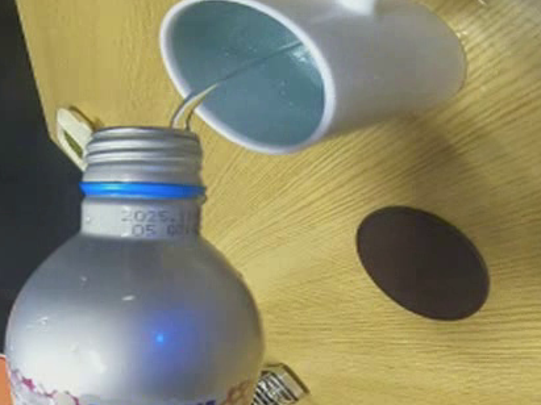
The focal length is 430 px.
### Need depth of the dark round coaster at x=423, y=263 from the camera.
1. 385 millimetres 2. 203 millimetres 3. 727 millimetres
2

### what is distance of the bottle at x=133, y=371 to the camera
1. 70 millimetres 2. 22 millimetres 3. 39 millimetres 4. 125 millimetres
1

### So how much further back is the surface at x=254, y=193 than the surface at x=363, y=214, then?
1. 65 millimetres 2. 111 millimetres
1

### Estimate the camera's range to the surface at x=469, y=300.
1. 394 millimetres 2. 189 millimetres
2

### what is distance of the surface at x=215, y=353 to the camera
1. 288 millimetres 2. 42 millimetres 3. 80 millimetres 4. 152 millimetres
3

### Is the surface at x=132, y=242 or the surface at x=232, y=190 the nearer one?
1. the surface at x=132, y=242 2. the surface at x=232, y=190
1

